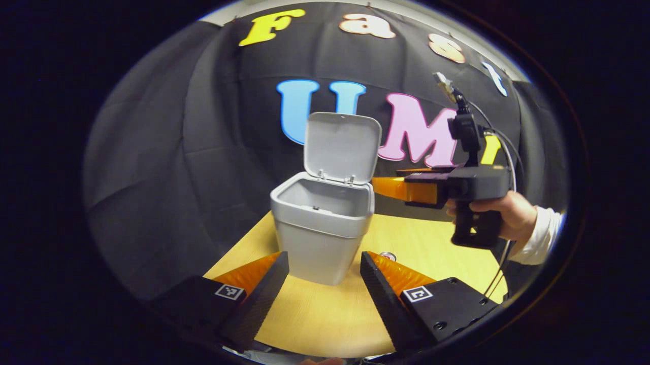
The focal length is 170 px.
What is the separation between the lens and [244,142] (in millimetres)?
677

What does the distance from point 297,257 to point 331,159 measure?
304mm

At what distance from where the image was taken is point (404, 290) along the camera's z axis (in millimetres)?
66

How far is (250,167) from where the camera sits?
747 millimetres

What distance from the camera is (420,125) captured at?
0.515 meters

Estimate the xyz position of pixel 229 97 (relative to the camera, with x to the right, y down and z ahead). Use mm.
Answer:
(-427, -456, 535)

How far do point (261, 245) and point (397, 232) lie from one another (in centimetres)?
58.4

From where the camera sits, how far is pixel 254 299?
62 millimetres

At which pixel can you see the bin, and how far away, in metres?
[320, 227], 0.290 metres

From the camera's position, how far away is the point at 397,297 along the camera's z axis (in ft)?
0.214

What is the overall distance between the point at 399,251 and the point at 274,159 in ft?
2.284

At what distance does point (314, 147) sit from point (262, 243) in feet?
1.439

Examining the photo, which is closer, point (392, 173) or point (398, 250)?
point (398, 250)

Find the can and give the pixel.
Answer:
(388, 256)

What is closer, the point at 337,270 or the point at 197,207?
the point at 337,270

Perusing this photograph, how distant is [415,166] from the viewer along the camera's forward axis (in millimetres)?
600

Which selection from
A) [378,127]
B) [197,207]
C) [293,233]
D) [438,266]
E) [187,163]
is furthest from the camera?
[197,207]

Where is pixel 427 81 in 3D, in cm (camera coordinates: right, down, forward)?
(41.3, -47.9, 41.9)

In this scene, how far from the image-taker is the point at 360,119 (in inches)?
14.28
